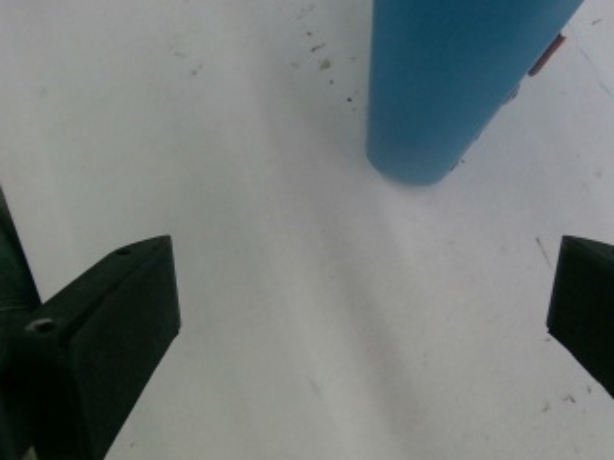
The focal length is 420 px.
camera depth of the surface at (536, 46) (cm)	8.5
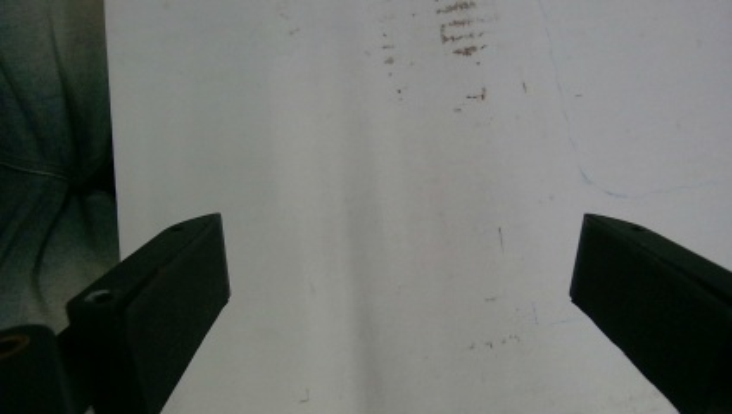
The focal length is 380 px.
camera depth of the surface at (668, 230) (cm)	25.2
